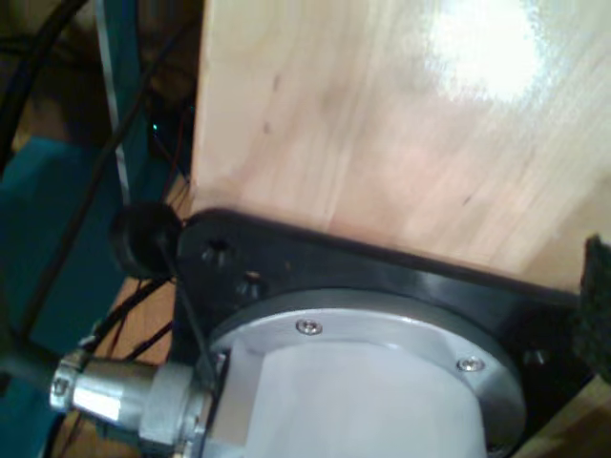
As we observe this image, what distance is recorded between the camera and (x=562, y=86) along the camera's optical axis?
131 mm

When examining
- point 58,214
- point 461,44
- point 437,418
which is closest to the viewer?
point 461,44

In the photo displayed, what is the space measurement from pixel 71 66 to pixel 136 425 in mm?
965

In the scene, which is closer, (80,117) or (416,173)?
(416,173)

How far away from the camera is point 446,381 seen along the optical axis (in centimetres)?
18.8

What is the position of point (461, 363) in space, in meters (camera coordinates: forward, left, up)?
(0.190, -0.051, -0.042)

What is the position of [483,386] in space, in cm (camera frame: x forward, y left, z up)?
(19.6, -6.0, -5.1)

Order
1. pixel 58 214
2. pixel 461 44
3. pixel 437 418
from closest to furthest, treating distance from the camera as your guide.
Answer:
pixel 461 44 < pixel 437 418 < pixel 58 214

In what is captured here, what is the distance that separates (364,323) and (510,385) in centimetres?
5.6

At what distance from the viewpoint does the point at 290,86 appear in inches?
5.47

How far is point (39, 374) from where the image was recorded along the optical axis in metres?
0.180

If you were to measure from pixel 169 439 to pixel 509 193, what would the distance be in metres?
0.126

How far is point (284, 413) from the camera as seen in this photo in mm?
170

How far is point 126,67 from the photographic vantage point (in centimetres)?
85.0

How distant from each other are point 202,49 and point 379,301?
8.9 centimetres

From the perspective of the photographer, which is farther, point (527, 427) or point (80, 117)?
point (80, 117)

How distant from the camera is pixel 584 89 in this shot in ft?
0.429

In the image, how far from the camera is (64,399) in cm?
18.0

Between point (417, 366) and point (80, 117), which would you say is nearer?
point (417, 366)

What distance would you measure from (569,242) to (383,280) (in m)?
0.051

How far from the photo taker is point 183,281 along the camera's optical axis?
180 millimetres

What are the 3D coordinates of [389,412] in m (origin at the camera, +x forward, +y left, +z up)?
(0.168, -0.025, -0.052)

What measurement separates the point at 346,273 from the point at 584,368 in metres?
0.085
